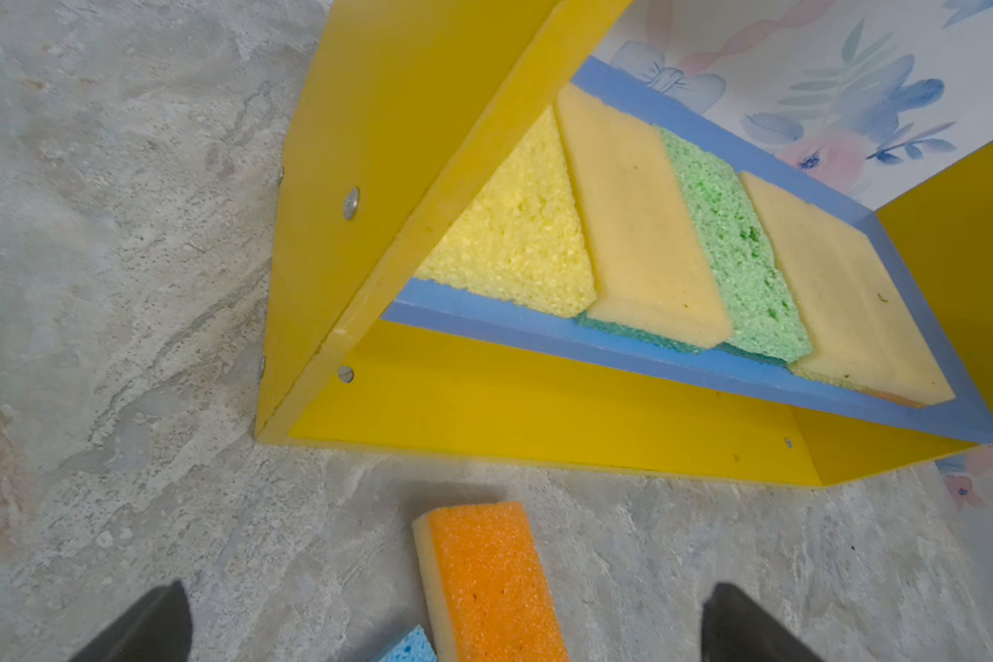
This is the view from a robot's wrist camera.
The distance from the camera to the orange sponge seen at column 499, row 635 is 25.5 centimetres.
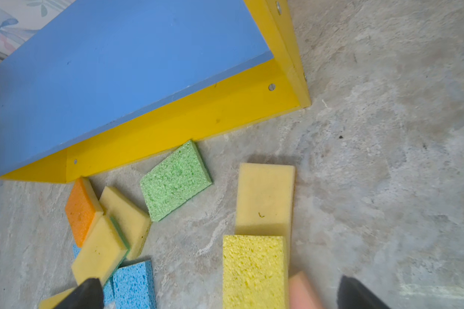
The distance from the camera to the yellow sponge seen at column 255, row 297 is 27.3 centimetres.
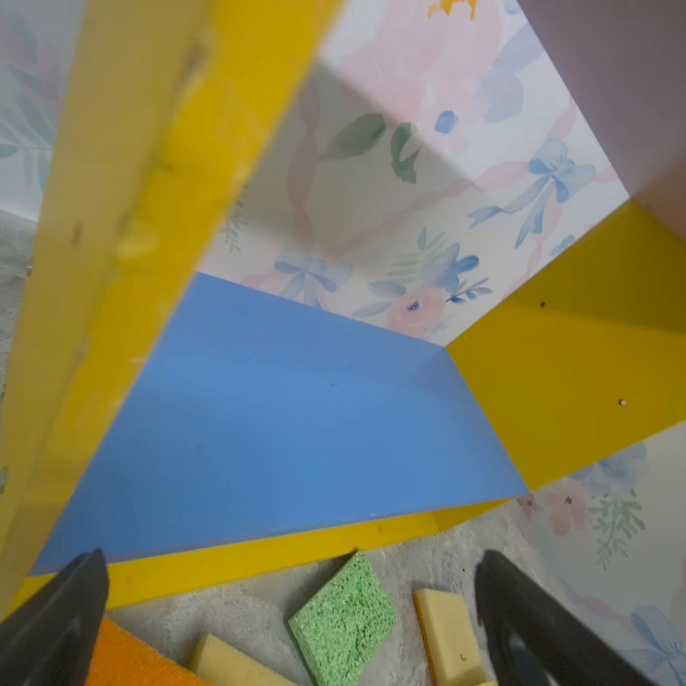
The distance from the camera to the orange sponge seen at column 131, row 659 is 24.3 centimetres.
